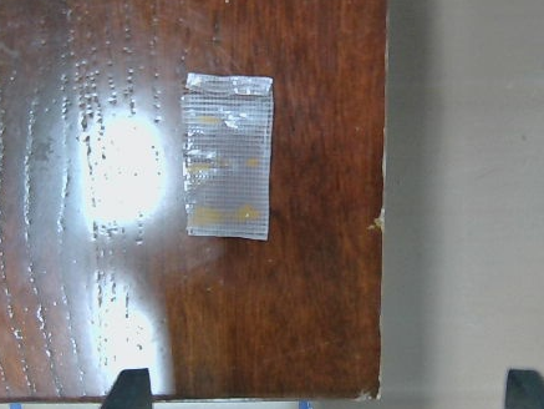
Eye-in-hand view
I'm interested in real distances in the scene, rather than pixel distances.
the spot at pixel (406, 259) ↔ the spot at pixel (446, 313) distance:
5.5 centimeters
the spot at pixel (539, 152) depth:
41.6 centimeters
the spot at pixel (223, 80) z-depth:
20.9 centimeters
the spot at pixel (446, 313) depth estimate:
45.0 centimeters
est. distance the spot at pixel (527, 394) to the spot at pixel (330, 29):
13.3 centimeters
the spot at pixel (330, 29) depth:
20.4 centimeters
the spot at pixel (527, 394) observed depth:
12.8 centimeters
